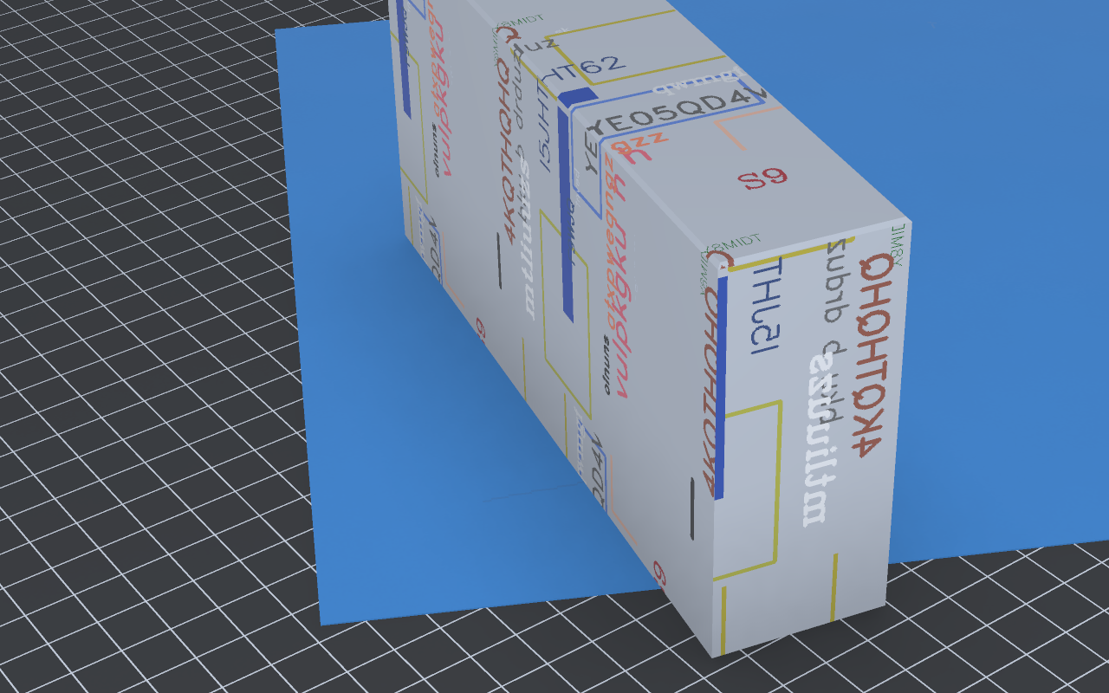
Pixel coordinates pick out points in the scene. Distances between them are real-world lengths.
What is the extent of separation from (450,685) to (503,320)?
10.0 centimetres

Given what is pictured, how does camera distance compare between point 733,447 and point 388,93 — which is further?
point 388,93

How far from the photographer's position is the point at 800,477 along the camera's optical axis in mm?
399

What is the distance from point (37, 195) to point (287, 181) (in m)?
0.063

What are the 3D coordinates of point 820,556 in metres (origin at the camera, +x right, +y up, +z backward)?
(0.048, -0.038, -0.411)

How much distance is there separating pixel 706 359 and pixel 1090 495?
11.2 cm

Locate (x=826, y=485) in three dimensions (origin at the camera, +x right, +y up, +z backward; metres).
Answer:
(0.048, -0.025, -0.402)

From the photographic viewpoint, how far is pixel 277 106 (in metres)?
0.604

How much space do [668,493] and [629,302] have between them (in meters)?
0.036

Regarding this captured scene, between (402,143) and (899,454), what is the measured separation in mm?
141

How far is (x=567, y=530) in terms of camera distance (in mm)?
447

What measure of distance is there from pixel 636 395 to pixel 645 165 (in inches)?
1.83

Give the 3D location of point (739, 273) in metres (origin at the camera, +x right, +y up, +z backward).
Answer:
(0.030, 0.012, -0.369)

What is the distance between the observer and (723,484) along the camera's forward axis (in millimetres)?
392

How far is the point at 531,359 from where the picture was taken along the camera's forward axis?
473 millimetres

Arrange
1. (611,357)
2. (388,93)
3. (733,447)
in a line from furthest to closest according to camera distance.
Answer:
(388,93)
(611,357)
(733,447)

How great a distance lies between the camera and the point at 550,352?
460 mm

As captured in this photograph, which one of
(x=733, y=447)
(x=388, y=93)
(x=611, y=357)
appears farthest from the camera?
(x=388, y=93)

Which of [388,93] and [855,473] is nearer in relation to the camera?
[855,473]

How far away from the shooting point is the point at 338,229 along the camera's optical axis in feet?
1.799

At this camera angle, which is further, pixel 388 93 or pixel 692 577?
pixel 388 93

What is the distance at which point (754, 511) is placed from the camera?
39.8 centimetres

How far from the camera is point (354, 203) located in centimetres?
55.9
